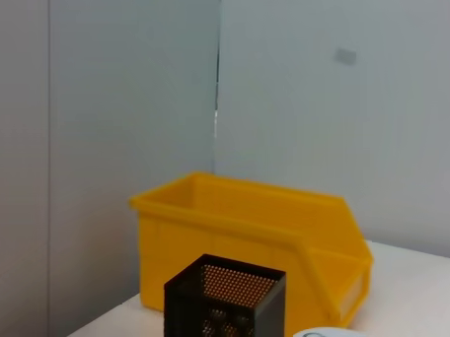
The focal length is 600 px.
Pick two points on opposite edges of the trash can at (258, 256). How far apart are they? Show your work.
Real size ≈ 23.7 cm
Opposite edges: (138, 235), (370, 276)
Size in pixels = √((370 − 138)² + (276 − 235)²) = 236 px
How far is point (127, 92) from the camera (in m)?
0.707
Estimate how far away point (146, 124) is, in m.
0.752
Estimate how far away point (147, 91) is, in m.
0.747
